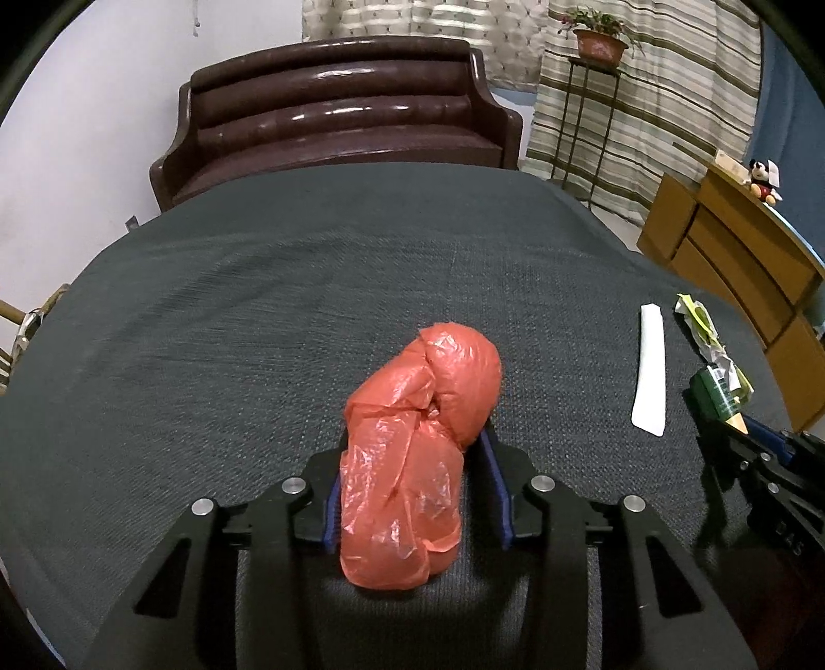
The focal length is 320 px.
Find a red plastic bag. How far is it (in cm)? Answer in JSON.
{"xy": [413, 417], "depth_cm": 9.5}
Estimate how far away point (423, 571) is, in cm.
7.0
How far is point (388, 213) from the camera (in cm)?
28.8
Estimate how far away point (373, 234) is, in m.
0.229
